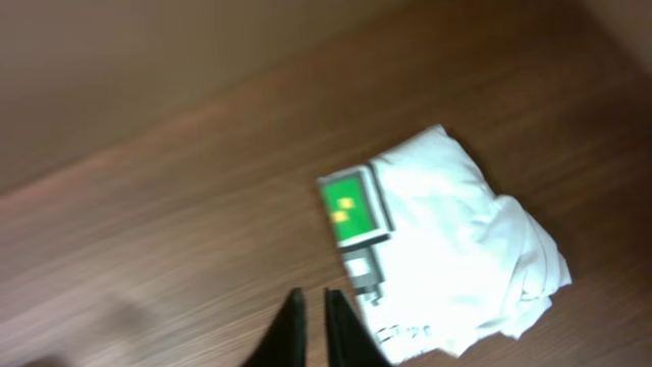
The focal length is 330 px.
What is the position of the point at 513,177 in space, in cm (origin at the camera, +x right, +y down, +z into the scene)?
(18.7, -0.4, 32.1)

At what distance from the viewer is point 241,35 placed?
309 millimetres

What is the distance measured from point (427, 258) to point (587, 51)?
28.9 cm

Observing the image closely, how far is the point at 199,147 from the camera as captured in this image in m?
0.36

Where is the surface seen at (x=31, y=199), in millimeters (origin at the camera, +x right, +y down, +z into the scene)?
(-324, 19, 363)

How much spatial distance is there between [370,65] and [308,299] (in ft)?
0.84

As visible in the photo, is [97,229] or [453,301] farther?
[97,229]

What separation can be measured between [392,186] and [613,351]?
22.8cm

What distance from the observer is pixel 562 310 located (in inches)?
11.27

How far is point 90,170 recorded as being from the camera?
367 mm

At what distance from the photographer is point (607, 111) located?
331 millimetres

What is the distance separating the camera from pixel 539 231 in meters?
0.28

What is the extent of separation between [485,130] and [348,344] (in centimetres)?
32.8

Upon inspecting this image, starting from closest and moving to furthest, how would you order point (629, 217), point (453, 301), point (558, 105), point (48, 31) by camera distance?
point (48, 31) → point (453, 301) → point (629, 217) → point (558, 105)

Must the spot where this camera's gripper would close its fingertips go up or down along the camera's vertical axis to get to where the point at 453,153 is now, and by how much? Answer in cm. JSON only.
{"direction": "up", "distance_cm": 6.2}

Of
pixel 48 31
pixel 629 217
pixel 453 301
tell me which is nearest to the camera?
pixel 48 31

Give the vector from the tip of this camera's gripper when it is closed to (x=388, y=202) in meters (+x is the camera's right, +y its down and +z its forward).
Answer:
(0.060, -0.016, 0.207)

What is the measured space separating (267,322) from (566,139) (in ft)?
1.12

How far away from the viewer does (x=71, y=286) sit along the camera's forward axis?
1.088ft

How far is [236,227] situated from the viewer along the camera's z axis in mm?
334

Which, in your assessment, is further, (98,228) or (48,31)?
(98,228)

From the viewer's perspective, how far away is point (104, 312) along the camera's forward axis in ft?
1.05

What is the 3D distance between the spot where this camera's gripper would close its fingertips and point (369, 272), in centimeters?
20.4

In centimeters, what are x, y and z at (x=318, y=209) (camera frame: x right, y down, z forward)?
(-0.5, 2.7, 33.2)

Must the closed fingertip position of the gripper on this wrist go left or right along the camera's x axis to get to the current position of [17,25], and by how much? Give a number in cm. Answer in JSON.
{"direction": "left", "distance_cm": 19.6}

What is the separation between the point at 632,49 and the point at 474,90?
0.566 ft
